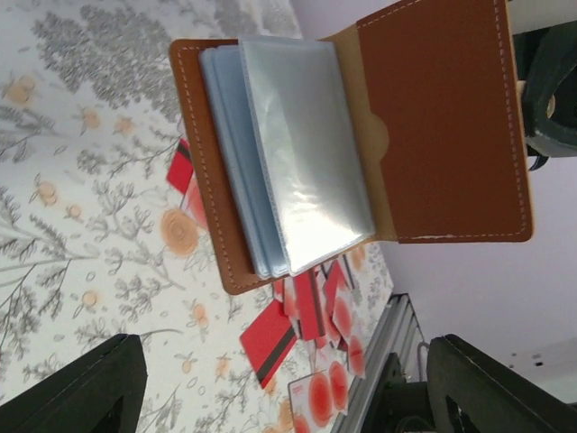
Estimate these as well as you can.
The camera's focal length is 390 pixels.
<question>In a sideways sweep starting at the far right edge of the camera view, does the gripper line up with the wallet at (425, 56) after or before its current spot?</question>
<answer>before</answer>
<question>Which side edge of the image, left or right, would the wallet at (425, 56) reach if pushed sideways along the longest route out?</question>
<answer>left</answer>
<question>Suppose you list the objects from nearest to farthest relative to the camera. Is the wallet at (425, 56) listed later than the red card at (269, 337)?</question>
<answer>no</answer>
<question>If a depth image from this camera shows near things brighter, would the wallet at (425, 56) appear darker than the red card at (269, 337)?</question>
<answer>no</answer>
